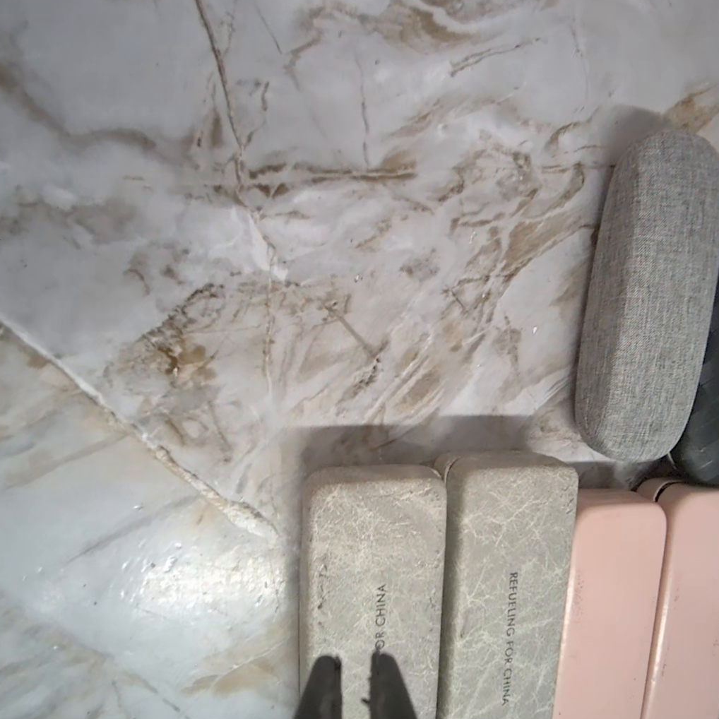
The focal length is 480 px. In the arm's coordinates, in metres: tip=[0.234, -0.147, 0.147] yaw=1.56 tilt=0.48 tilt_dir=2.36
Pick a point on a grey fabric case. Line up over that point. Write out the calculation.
Grey fabric case: at (657, 256)
Where the gripper would land: (261, 486)
Offset right in the image: about 0.188 m
Offset up in the image: about 0.100 m
Image right, in the arm's axes = (cos(yaw), sin(yaw)) = (cos(1.56), sin(1.56)) = (0.011, 1.000)
Image up, in the arm's axes = (-sin(yaw), cos(yaw)) = (-1.000, 0.011)
Move = offset right * image right + offset up * image up = 0.188 * (0.011, 1.000) + 0.100 * (-1.000, 0.011) = (-0.098, 0.189) m
Goal = tip + move = (0.234, -0.147) + (-0.098, 0.189) = (0.136, 0.042) m
Length of the move = sqrt((-0.098)^2 + 0.189^2) = 0.213 m
Lined up before the move (within 0.02 m)? 0.213 >= 0.02, so no
